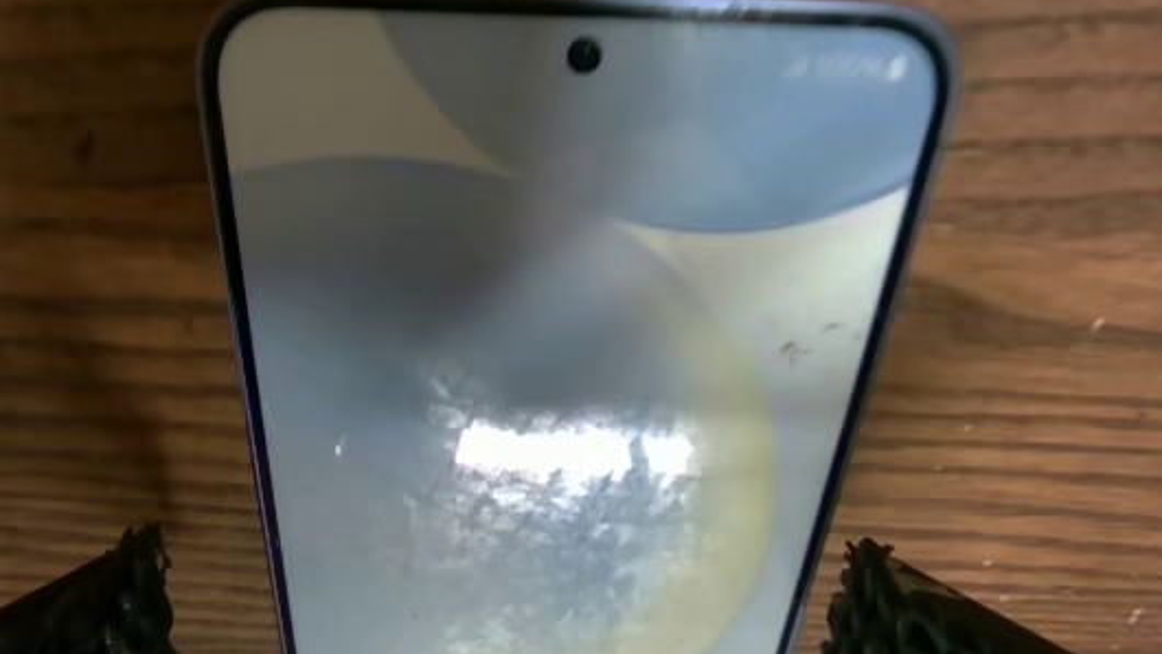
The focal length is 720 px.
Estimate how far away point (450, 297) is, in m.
0.088
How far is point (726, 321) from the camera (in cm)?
9.0
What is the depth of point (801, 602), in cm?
11.3
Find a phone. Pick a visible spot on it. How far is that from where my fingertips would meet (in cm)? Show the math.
Where the fingertips would meet: pixel (503, 585), depth ≈ 9.5 cm
Phone: pixel (568, 198), depth ≈ 8.3 cm
Forward = object depth − fingertip depth = 8.3 − 9.5 = -1.2 cm
Right of the fingertips ≈ 0.8 cm
Down from the fingertips ≈ -4.9 cm
Straight-line distance = √(forward² + right² + down²) = √((-1.2)² + 0.8² + (-4.9)²) = 5.1 cm
